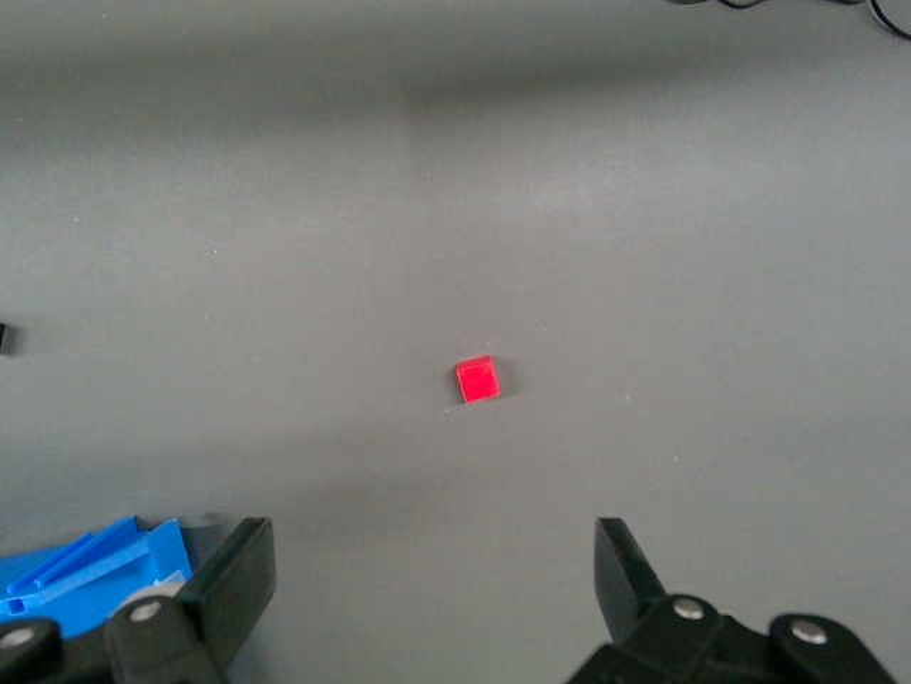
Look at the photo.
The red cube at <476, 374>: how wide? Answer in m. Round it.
0.04

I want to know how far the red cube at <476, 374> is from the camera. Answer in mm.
566

